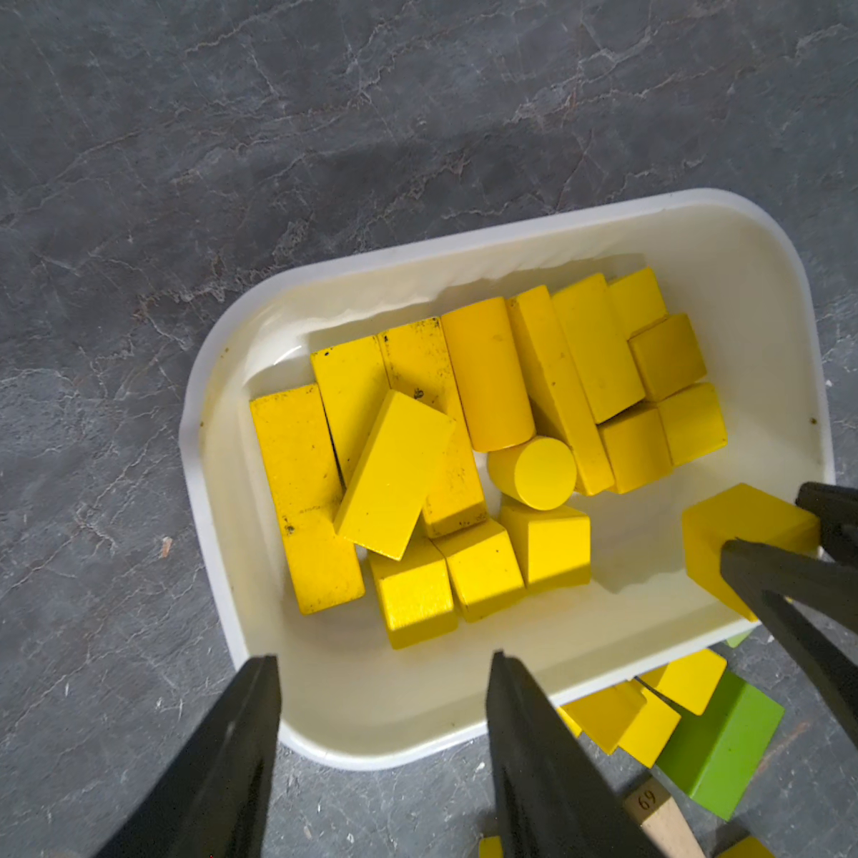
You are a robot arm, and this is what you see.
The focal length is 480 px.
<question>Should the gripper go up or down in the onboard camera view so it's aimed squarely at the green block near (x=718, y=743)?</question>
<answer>down</answer>
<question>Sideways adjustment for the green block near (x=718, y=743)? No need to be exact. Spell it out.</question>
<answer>right by seventeen centimetres</answer>
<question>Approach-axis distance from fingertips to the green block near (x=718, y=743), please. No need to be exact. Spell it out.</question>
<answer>eight centimetres</answer>
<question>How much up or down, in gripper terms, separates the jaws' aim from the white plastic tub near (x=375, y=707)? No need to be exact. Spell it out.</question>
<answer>down by nine centimetres</answer>
